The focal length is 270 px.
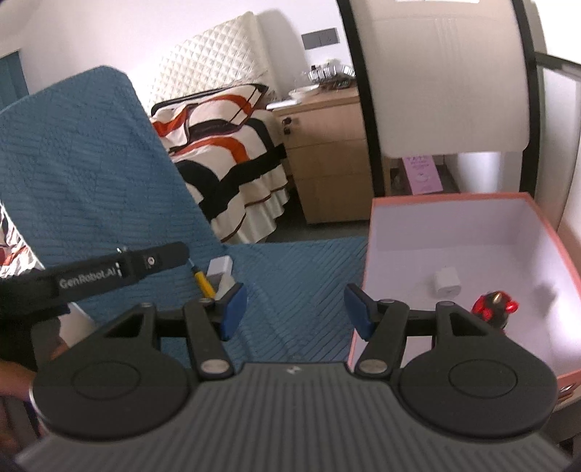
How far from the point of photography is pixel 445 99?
13.84 inches

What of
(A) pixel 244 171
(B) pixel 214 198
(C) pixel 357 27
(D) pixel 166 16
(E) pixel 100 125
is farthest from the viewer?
(D) pixel 166 16

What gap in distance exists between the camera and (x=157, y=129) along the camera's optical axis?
3.512ft

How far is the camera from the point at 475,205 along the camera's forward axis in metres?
0.395

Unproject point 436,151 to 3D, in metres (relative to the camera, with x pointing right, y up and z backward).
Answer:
(0.238, 0.125, -0.402)

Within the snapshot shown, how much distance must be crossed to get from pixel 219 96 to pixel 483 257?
3.715 feet

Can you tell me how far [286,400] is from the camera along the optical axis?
0.151 feet

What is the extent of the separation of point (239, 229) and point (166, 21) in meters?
1.383

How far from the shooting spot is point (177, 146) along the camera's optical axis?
1037 millimetres

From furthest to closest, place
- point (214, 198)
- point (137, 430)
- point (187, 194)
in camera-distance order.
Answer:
point (214, 198) > point (187, 194) > point (137, 430)

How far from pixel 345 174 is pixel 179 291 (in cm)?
79.5

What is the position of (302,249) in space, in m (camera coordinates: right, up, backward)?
(0.013, -0.052, -0.575)

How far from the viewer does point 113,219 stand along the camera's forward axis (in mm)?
397

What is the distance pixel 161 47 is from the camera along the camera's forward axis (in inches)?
47.84

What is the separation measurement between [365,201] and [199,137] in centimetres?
74.1

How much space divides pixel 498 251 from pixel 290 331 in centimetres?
41.2

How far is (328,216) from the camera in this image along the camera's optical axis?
122.7cm

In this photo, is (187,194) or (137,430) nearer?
(137,430)

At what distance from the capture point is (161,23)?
112.1 cm

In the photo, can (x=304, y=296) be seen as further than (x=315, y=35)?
No

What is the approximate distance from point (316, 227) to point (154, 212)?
0.886 m

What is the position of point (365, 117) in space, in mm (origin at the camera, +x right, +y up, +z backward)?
(112, 174, -401)

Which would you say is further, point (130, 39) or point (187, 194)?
point (130, 39)
